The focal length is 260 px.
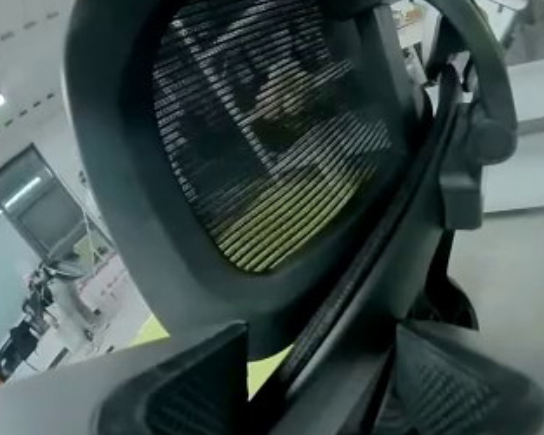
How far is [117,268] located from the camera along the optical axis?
386.2 cm

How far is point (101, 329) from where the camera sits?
315.5cm

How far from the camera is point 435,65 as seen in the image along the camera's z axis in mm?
245

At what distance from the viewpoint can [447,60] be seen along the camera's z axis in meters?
0.238

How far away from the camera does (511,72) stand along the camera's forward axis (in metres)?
0.895

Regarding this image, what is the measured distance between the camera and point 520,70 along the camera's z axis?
2.811 ft

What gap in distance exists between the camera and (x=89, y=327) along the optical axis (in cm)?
326.3
